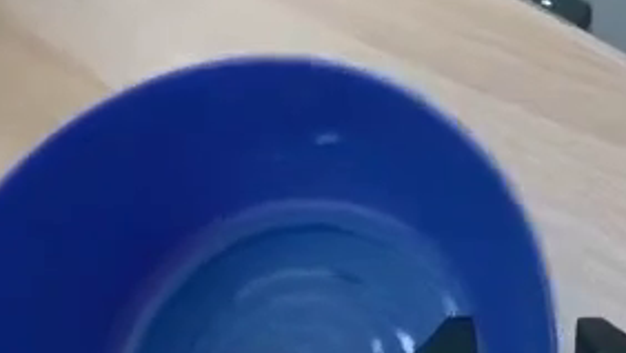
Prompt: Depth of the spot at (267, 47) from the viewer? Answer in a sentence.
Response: The z-distance from the camera to the spot at (267, 47) is 21.4 centimeters.

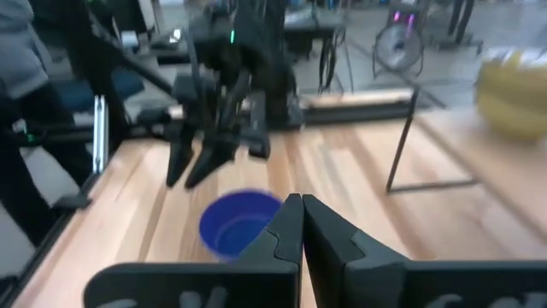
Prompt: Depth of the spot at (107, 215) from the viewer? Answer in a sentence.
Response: The z-distance from the camera to the spot at (107, 215) is 44.6 centimeters.

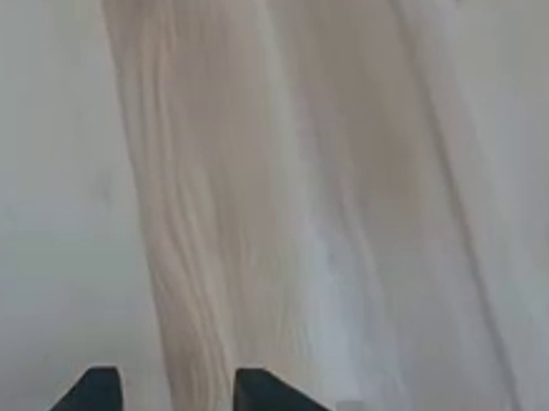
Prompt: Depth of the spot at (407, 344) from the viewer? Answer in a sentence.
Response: The z-distance from the camera to the spot at (407, 344) is 20.1 centimeters.

